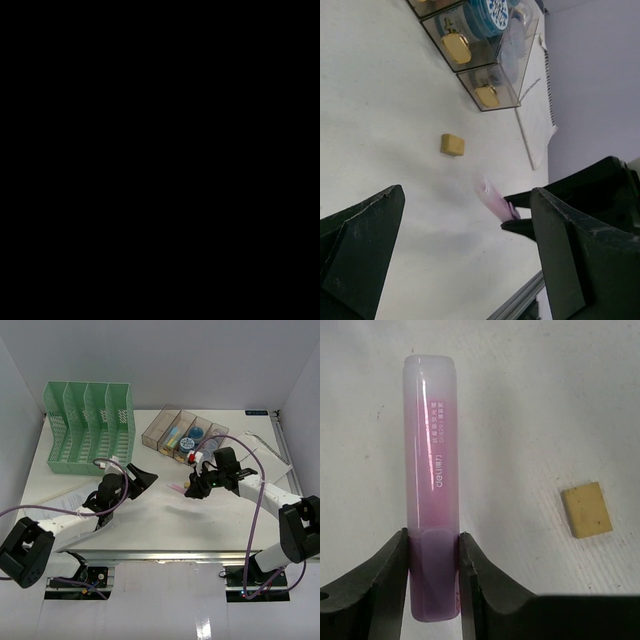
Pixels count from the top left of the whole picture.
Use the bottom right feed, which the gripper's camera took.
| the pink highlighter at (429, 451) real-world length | 11.3 centimeters |
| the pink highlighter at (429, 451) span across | 2.3 centimeters |
